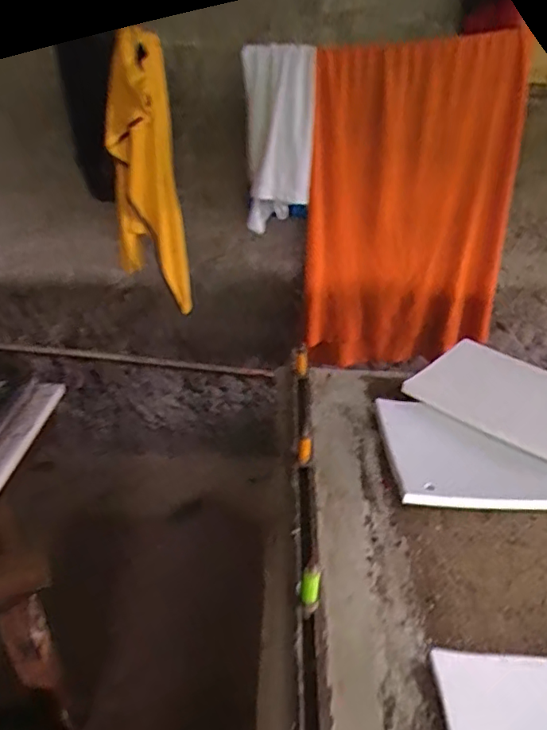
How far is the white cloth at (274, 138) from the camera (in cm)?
129.1
